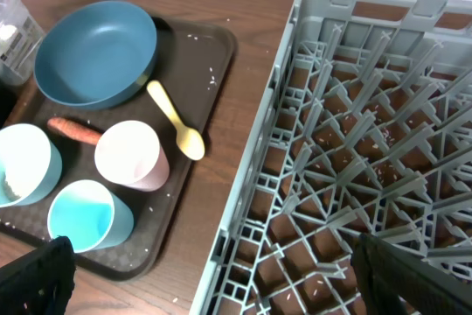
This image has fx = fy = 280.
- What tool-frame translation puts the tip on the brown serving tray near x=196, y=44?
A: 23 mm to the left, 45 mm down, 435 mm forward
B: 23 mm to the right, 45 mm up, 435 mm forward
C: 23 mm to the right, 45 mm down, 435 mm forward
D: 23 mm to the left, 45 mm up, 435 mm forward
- D
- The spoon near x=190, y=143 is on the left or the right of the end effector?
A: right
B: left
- B
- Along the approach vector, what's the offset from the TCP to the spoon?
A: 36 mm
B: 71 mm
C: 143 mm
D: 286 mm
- D
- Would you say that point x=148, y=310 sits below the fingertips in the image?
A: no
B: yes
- B
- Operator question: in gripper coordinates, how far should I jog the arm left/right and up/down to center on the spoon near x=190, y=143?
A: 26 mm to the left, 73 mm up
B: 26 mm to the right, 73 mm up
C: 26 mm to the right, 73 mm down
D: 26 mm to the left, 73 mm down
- D
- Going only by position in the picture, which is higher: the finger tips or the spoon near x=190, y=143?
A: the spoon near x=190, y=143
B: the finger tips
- A
